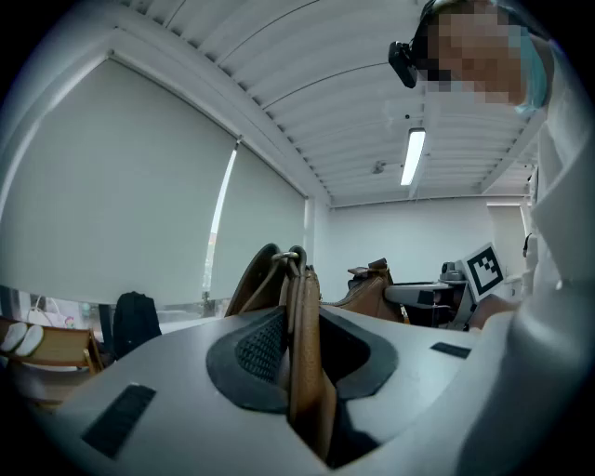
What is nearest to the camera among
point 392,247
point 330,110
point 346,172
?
point 330,110

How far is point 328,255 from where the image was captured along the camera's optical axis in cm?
333.5

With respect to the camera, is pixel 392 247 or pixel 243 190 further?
pixel 392 247

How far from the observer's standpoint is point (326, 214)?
345.6cm

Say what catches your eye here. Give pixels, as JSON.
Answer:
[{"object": "metal ring", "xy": [292, 256]}]

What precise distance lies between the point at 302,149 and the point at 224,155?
4.075ft

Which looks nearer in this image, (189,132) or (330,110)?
(189,132)

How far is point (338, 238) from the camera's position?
3.375m

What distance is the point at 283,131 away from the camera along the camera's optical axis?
168.7 centimetres

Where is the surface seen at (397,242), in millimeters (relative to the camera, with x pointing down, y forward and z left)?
(124, 2757, -2241)

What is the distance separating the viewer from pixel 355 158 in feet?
6.841

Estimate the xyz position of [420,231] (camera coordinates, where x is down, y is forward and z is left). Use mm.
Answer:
(-127, 2557, -2770)

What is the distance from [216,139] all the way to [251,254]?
52.30 inches

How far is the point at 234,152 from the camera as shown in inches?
55.23

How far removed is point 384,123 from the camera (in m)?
1.328

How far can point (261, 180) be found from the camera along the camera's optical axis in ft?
5.876

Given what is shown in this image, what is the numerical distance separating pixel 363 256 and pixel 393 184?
1.746 metres

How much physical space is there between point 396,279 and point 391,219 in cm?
135.7
